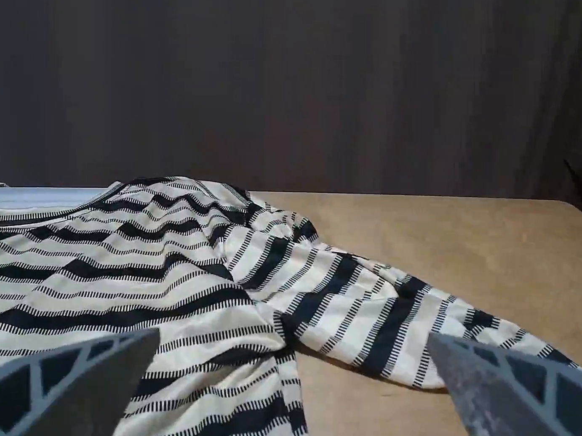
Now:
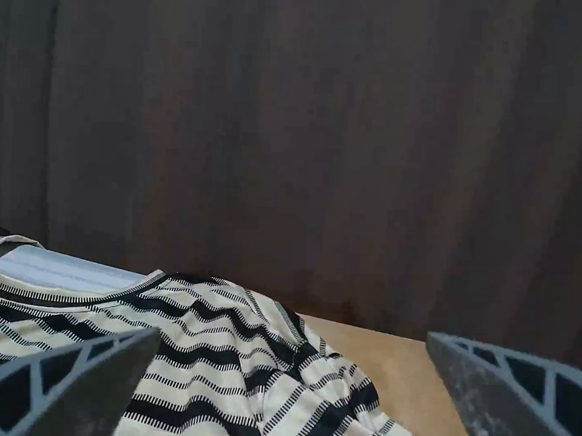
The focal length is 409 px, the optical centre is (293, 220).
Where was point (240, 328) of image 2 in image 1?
[196, 207]
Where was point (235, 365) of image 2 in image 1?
[197, 229]
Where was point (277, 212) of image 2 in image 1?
[219, 128]
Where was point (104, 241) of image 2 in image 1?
hidden
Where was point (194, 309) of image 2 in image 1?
[155, 201]
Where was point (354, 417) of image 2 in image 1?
[297, 242]
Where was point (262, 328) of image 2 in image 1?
[214, 204]
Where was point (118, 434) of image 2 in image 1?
[114, 291]
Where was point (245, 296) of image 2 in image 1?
[196, 184]
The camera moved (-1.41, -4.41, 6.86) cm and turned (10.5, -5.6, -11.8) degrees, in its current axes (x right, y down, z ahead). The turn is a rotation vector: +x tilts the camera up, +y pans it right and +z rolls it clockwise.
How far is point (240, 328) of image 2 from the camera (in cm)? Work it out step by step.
Match in image 1: (196, 207)
Lens distortion: small
Without the rotation = (196, 207) rotated by (-10.5, 5.6, 11.8) degrees = (234, 266)
Parallax in y = 266 - 328 = -62 px
Pixels from centre = 266 - 220 = 46 px
Depth = (focal length × move down - pixels from centre × move ahead) / parallax = (409 × (-4.41) - 46 × 6.86) / (-62) = (-1803.69 - 315.56) / (-62) = -2119.25 / (-62) = 34.2 cm
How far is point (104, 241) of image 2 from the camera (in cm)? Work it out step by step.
Match in image 1: hidden, so can't triangulate
Estimated depth ≈ 104.0 cm
